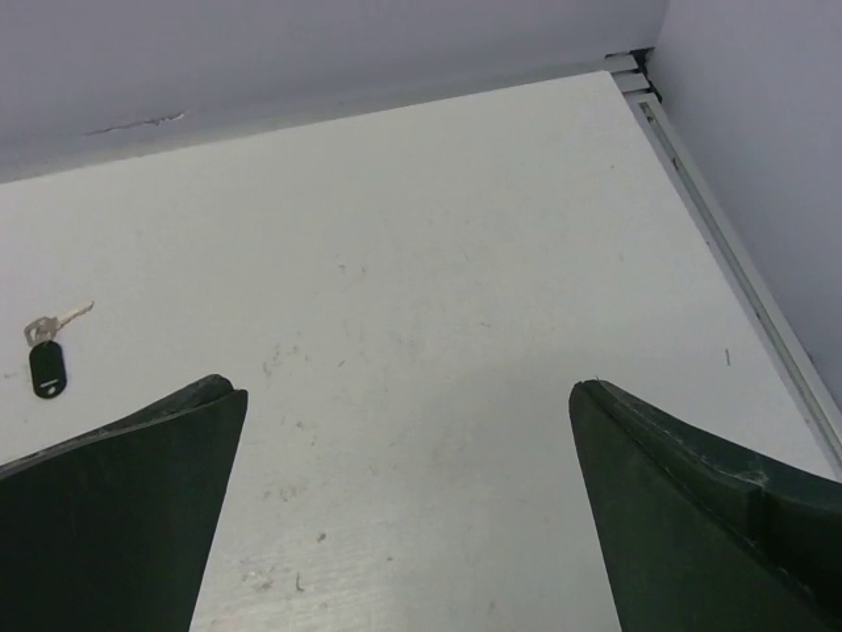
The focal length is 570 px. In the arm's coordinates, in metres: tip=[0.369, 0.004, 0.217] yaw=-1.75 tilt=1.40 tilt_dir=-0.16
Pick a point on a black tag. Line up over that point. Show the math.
Black tag: at (45, 356)
Spot straight below the gripper: (437, 531)
Gap right in the image ~ -0.289 m
Gap up in the image ~ 0.125 m
Image right, in the arm's axes = (cos(yaw), sin(yaw)) = (cos(-1.75), sin(-1.75)) = (-0.178, -0.984)
Image up, in the arm's axes = (-sin(yaw), cos(yaw)) = (0.984, -0.178)
Move = gap right * image right + gap up * image up = -0.289 * (-0.178, -0.984) + 0.125 * (0.984, -0.178) = (0.174, 0.262) m
Goal = tip + move = (0.369, 0.004) + (0.174, 0.262) = (0.543, 0.266) m
Length of the move = sqrt(0.174**2 + 0.262**2) = 0.315 m
Lined up to begin with (within 0.02 m)? 0.315 >= 0.02, so no
